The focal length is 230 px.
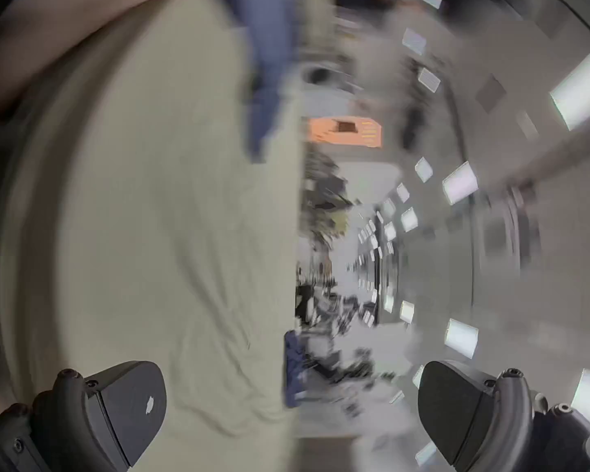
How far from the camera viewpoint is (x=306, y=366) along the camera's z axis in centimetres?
265.4

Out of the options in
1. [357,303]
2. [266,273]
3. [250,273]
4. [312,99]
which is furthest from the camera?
[357,303]

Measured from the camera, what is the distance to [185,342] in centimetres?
20.4

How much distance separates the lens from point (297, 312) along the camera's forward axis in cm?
416.3

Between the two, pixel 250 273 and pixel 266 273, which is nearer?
pixel 250 273

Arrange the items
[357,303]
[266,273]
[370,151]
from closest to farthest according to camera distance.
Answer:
[266,273], [357,303], [370,151]

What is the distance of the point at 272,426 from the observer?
0.526 meters

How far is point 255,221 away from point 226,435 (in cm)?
37.9

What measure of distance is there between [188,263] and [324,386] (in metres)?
4.344

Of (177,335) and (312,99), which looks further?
(312,99)

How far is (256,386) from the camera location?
42.4cm

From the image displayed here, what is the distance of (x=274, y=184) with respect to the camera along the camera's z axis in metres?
0.593

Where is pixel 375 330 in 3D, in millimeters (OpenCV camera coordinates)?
(2304, 2662, 6014)

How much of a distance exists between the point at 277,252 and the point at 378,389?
4.013 m

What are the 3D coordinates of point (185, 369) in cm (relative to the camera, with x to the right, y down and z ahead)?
(-11.4, 13.5, 19.6)

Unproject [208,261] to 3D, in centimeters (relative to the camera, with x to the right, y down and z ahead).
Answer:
(-10.2, 2.9, 25.9)

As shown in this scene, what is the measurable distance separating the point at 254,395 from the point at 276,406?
0.273 metres

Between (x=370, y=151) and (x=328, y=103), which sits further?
(x=370, y=151)

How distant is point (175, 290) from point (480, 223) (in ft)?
14.716

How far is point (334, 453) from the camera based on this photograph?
0.887m

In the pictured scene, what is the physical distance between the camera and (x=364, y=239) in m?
7.852

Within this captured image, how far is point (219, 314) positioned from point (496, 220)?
410.2cm

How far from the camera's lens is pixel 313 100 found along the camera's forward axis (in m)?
2.690
